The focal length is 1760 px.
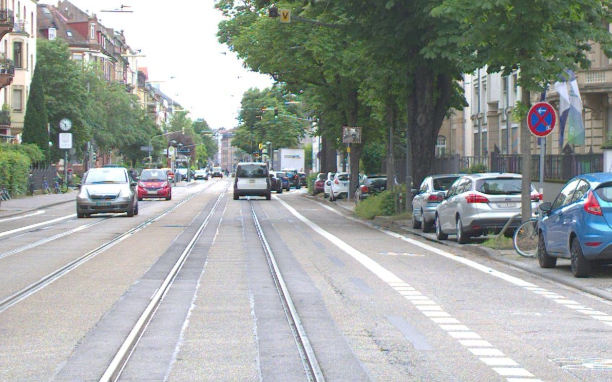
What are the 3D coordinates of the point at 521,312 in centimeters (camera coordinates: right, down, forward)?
(229, 128, 1869)

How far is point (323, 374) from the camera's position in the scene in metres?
13.0

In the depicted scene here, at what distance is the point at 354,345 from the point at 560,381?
2.52 meters

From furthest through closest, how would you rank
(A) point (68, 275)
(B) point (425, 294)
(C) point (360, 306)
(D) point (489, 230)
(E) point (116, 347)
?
(D) point (489, 230), (A) point (68, 275), (B) point (425, 294), (C) point (360, 306), (E) point (116, 347)

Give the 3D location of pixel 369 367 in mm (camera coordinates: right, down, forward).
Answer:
(481, 1320, 13192)

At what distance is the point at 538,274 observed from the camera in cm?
2618

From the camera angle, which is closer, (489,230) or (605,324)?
(605,324)

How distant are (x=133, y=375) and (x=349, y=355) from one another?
2.20 m

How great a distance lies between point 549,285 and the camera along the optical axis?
2322cm

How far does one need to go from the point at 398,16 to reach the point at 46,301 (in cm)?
3223

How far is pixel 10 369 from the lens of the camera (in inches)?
507

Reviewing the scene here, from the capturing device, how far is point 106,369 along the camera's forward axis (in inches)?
509

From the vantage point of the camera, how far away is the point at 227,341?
49.4 ft

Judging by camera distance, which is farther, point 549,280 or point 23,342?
point 549,280

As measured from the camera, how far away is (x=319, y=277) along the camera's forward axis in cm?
2397

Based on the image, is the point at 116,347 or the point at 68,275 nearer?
the point at 116,347

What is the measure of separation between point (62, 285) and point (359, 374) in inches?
386

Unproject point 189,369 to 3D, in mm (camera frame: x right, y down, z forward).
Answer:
(-855, 1310, 12951)

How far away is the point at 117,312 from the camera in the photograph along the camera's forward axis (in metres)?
17.8

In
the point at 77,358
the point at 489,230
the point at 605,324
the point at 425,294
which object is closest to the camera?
the point at 77,358

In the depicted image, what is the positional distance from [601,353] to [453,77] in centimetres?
3775

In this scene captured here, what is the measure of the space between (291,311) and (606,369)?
5.10 m

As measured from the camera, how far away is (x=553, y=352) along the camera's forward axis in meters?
14.9
